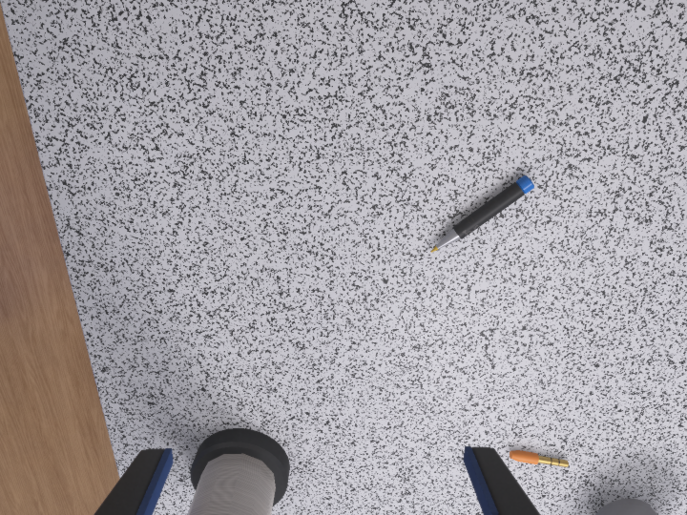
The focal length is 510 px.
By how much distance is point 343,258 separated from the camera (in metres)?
0.395

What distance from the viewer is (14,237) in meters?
1.162

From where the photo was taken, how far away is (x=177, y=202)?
14.93 inches

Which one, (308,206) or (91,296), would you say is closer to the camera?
(308,206)

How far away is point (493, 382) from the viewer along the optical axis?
440 millimetres

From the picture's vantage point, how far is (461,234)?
37.3 centimetres

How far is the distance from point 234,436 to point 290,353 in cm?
9.8

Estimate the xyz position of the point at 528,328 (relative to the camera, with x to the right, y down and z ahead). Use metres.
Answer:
(0.152, 0.058, 0.417)

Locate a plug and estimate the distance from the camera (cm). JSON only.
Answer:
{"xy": [536, 459], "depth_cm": 46.2}

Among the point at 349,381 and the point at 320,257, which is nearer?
the point at 320,257

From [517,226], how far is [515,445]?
0.216m

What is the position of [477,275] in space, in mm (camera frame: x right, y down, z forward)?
(105, 14, 399)

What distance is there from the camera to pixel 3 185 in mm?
1113

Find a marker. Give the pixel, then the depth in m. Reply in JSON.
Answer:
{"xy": [487, 211], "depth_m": 0.366}

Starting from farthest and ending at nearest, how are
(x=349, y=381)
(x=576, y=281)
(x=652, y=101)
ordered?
(x=349, y=381) > (x=576, y=281) > (x=652, y=101)

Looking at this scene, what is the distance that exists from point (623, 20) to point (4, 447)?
1.713 meters

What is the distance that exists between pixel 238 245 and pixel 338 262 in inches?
3.10

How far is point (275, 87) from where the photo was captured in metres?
0.345

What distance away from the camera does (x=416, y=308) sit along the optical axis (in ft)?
1.351
